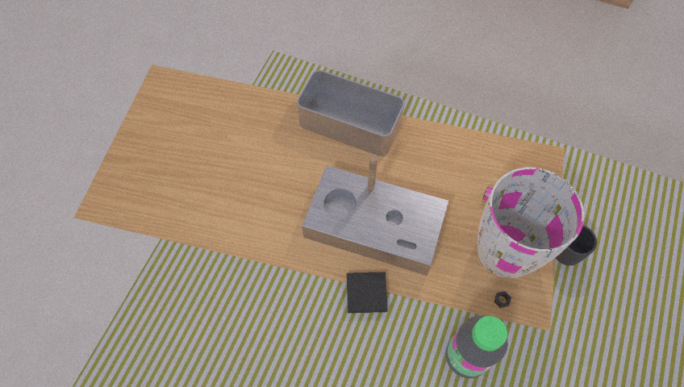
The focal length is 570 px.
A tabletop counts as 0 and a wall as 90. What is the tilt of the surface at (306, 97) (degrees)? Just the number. 90
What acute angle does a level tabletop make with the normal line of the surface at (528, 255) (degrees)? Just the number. 1
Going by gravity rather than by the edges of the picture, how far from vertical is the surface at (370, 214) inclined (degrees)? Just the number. 90
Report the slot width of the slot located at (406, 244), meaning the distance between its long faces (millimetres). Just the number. 8
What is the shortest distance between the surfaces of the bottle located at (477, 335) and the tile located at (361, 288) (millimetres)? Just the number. 75
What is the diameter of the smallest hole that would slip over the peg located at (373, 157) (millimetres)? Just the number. 9
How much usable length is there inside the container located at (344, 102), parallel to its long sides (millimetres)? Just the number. 125
